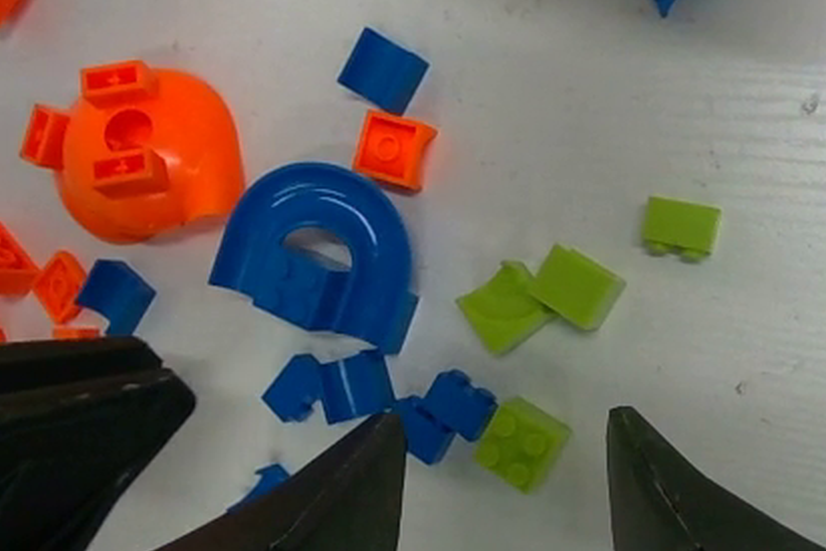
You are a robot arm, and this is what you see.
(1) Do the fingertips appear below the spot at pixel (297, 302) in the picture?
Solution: Yes.
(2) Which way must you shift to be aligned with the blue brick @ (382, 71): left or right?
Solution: That's left.
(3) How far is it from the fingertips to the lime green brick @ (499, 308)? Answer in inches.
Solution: Estimated at 1.7in.
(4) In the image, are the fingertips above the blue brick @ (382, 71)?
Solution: No.
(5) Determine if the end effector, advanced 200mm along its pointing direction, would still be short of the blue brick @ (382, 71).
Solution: no
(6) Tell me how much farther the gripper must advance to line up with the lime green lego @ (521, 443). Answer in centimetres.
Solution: Approximately 1.5cm.
